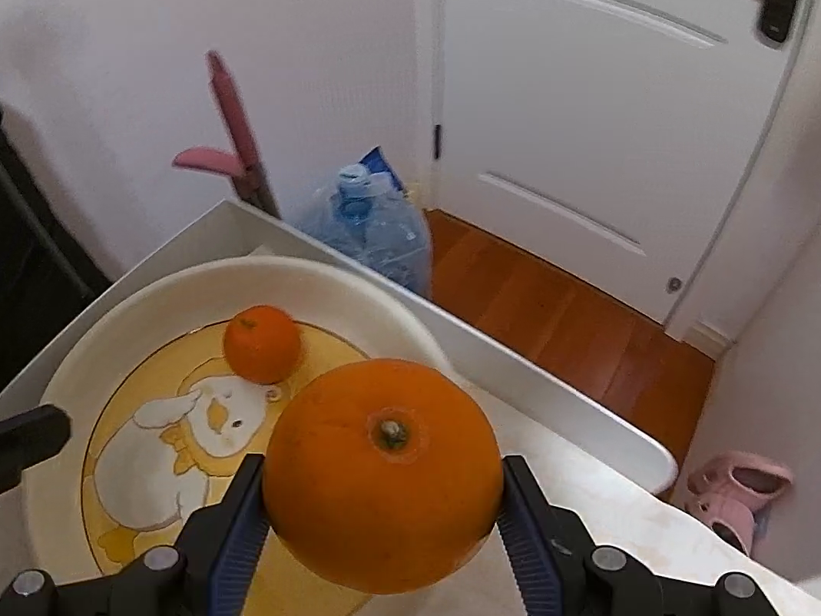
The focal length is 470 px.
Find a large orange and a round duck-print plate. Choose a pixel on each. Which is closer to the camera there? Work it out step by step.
Large orange: pixel (381, 462), depth ≈ 9.0 cm
Round duck-print plate: pixel (168, 424), depth ≈ 20.5 cm
Compare the depths: 9.0 < 20.5
Answer: large orange
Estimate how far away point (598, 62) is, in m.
0.75
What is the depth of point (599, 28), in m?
0.69
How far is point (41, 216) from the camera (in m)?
0.44
